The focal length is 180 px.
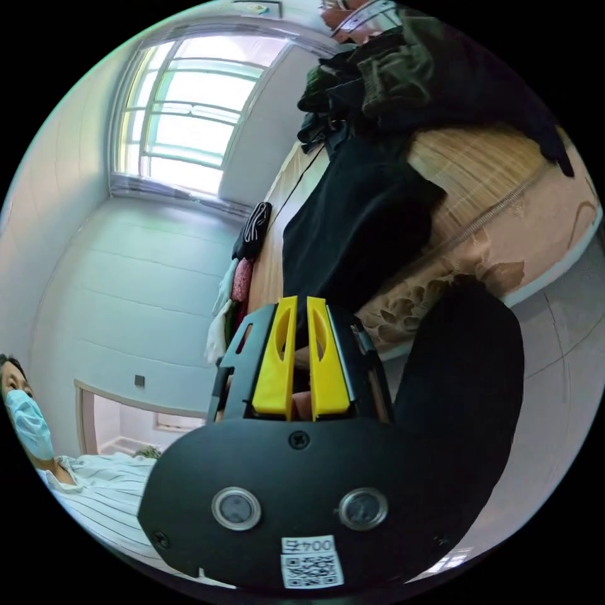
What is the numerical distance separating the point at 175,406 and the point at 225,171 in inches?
141.63

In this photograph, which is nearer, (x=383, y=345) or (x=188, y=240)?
(x=383, y=345)

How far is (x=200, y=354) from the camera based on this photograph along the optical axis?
2028 mm

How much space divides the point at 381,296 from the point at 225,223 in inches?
139.35

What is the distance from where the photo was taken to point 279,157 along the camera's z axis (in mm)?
2131

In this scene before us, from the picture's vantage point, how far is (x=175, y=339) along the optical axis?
75.79 inches

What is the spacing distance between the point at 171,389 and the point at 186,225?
2.68 metres

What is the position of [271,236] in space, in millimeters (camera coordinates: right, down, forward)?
(-232, -501, 1141)

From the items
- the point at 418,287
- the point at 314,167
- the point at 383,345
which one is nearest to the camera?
the point at 418,287

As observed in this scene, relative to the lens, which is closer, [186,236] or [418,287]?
[418,287]

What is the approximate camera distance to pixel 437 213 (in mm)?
206

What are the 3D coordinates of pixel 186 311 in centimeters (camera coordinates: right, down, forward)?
(-164.9, 2.5, 214.5)

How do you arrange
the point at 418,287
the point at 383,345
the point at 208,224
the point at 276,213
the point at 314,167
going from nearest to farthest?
the point at 418,287 < the point at 383,345 < the point at 314,167 < the point at 276,213 < the point at 208,224

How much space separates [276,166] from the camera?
2274mm

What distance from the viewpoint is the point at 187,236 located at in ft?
8.18

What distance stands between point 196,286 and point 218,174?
2.06 m

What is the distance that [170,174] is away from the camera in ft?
7.12

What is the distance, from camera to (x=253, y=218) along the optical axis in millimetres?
1288

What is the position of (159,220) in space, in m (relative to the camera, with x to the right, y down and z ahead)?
(-2.588, -1.579, 2.271)

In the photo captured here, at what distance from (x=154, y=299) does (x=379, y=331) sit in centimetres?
276.1

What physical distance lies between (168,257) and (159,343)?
1.35 metres

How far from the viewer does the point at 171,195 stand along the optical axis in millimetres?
2350

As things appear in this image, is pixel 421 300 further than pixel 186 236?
No
